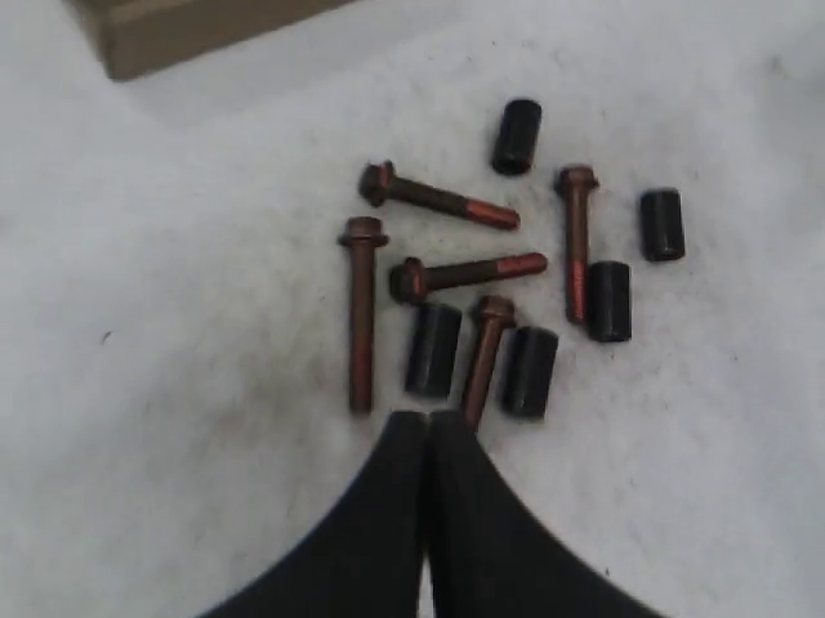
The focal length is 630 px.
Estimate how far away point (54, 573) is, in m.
0.186
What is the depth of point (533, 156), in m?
0.276
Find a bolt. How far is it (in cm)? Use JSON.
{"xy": [484, 362], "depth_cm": 24.2}
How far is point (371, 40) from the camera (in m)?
0.271
